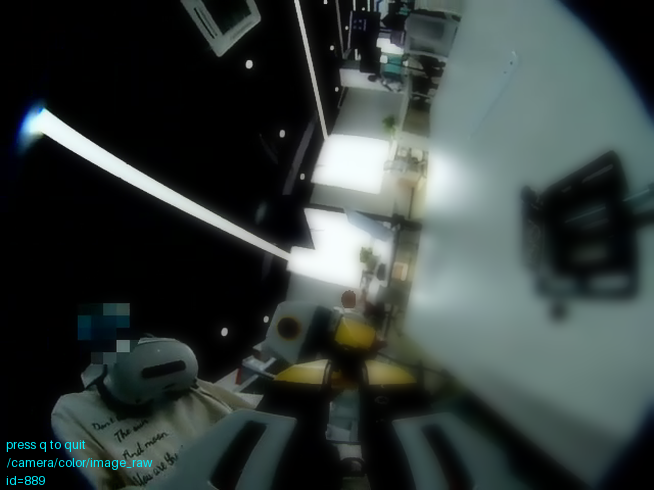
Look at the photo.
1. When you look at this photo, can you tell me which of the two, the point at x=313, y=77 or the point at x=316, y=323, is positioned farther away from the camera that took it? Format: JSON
{"answer": "point at x=313, y=77"}
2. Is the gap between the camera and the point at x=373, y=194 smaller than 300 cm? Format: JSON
{"answer": false}
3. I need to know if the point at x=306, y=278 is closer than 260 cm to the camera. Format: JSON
{"answer": false}
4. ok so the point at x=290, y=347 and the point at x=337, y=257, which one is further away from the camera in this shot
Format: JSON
{"answer": "point at x=337, y=257"}
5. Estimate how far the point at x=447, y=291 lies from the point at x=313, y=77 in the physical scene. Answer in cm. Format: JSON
{"answer_cm": 482}
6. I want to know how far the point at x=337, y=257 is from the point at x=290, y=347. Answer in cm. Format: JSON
{"answer_cm": 445}
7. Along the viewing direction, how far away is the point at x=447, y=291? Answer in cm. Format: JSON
{"answer_cm": 50}
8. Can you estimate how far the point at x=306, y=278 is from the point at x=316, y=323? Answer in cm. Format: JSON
{"answer_cm": 477}
